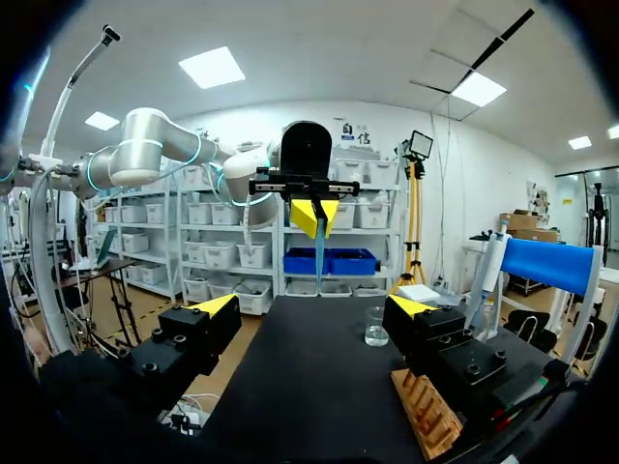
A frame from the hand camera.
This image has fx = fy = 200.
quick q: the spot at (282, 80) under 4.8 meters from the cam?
yes
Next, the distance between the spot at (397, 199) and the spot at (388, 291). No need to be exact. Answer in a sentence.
That's roughly 1.1 meters.
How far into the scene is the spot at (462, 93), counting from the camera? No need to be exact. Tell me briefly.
Roughly 1.6 meters from the viewpoint.
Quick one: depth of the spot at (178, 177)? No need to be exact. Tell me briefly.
2.0 meters.
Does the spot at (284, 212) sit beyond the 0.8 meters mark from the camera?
yes
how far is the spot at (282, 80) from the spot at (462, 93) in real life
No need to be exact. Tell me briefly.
Somewhere around 2.2 meters.
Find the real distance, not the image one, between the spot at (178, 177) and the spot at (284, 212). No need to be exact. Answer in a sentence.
My estimate is 1.4 meters.
